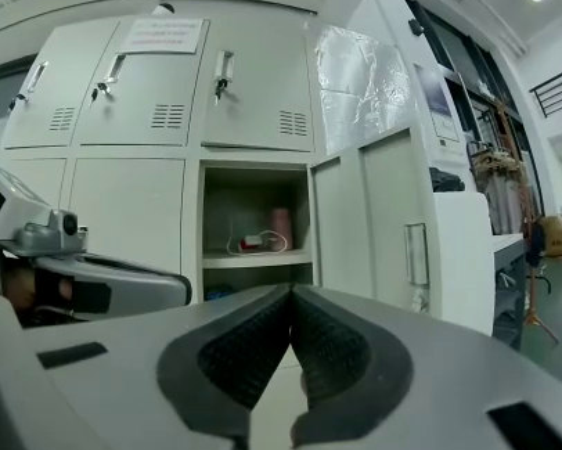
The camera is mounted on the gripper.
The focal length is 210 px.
Comparing how far the spot at (237, 315) and the spot at (183, 51) are from the camera, the farther is the spot at (183, 51).
Comparing how far the spot at (371, 223) and the spot at (321, 10) are from the camera, the farther is the spot at (321, 10).
Comparing how far the spot at (136, 205) and the spot at (338, 47) are from the camera, the farther is the spot at (338, 47).
Taking depth into account, the spot at (338, 47) and the spot at (141, 256) are 84.3 cm apart.
The spot at (136, 205) and the spot at (371, 223) sit about 45.4 cm from each other.
Taking depth into account, the spot at (183, 51) and the spot at (237, 315) are 62.4 cm apart.
The spot at (141, 256) sits 38.2 cm from the camera.
